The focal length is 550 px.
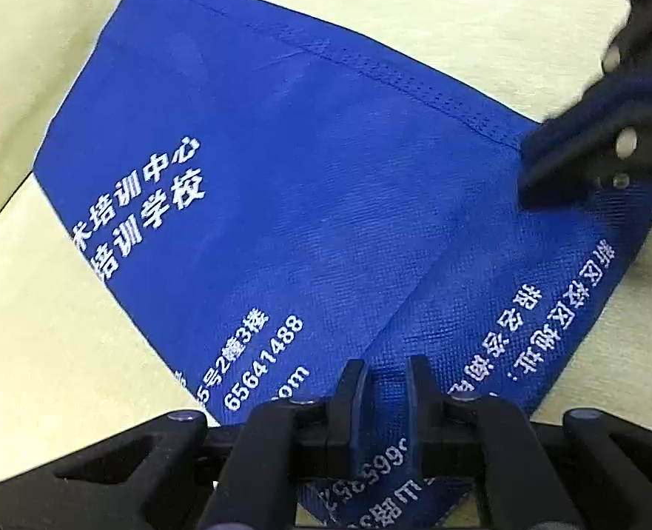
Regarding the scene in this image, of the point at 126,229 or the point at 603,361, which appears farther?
the point at 126,229

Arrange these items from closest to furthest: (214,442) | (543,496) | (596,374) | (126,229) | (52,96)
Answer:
(543,496) < (214,442) < (596,374) < (126,229) < (52,96)

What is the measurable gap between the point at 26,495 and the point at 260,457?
0.125 feet

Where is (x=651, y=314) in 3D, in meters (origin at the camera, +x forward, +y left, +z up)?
(0.160, -0.107, -0.017)

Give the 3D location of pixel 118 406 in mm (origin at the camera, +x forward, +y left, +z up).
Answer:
(240, 98, -65)

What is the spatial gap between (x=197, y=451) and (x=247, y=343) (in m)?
0.118

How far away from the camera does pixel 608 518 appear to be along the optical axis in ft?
0.217

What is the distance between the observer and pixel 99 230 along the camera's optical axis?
270 mm

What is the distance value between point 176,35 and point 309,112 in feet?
0.348

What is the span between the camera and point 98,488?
7.1cm

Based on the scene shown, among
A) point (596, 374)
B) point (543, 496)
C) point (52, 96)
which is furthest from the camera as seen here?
point (52, 96)

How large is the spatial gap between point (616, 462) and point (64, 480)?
8.3cm

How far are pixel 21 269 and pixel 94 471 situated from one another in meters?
0.347

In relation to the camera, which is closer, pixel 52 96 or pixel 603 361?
pixel 603 361

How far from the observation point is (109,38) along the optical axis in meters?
0.315

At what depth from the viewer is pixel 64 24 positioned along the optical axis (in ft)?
1.507

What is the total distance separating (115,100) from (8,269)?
18.7cm

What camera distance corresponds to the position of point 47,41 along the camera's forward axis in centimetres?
45.1

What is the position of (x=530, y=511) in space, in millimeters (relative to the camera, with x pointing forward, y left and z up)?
(64, -26, -33)

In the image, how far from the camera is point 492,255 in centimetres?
18.2

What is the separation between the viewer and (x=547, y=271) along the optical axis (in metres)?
0.175

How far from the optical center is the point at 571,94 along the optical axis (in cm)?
23.5

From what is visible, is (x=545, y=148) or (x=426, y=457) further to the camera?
(x=545, y=148)
